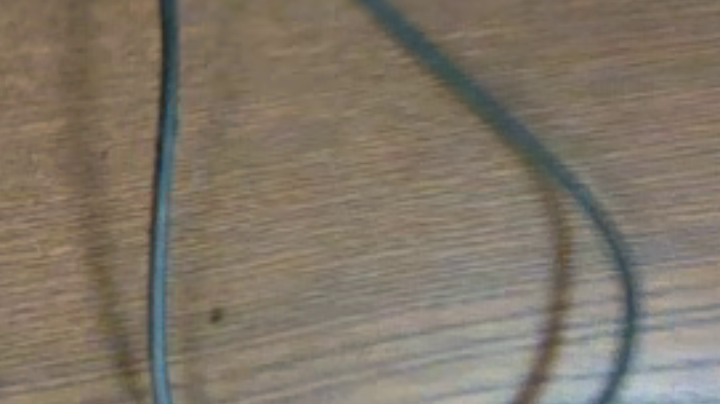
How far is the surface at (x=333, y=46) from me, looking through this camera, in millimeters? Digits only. 215
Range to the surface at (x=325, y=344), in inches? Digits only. 8.6
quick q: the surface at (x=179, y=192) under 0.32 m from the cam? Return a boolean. True
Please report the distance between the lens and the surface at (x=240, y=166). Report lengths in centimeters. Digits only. 21.0
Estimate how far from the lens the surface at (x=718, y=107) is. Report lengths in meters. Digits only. 0.240
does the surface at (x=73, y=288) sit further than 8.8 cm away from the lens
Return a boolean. True
